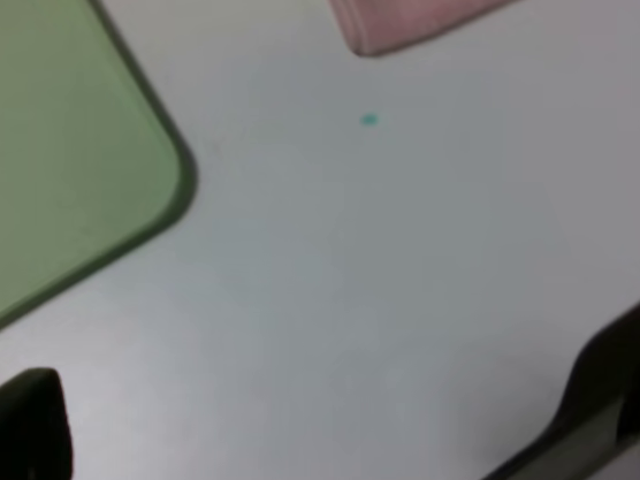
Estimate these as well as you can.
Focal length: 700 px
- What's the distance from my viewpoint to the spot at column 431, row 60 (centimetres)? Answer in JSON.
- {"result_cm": 38.7}
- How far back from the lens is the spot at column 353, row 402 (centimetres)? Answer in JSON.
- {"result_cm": 35.1}
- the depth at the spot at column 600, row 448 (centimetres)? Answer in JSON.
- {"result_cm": 34.5}
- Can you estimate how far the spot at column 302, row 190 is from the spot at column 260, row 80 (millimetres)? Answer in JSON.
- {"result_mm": 69}
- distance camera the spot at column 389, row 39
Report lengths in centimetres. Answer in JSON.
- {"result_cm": 38.6}
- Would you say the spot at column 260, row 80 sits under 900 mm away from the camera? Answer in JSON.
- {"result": true}
